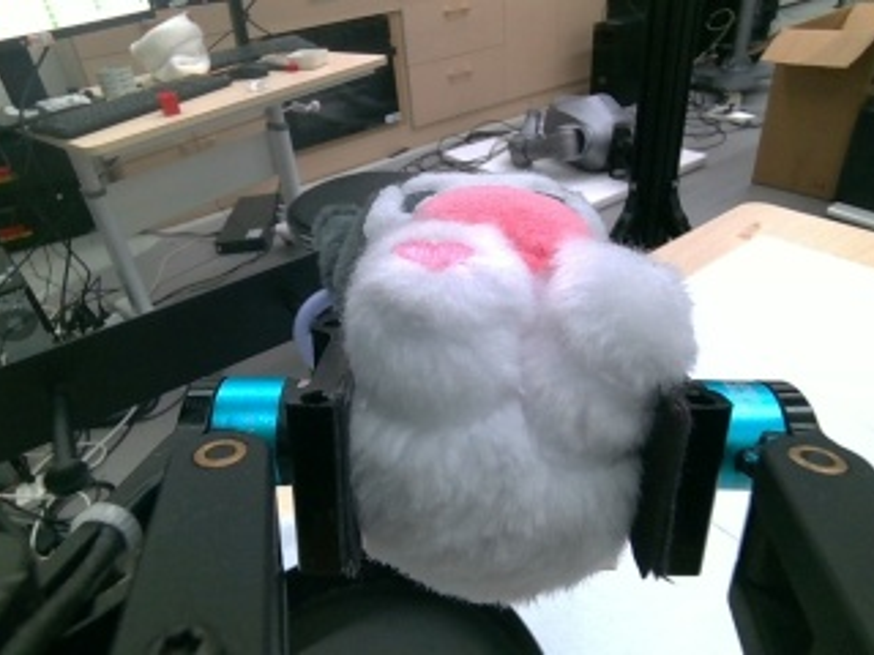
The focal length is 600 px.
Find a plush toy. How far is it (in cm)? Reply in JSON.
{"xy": [517, 323], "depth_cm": 7.5}
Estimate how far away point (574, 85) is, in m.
3.299
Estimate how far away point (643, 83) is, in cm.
128.1
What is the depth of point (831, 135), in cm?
189.2
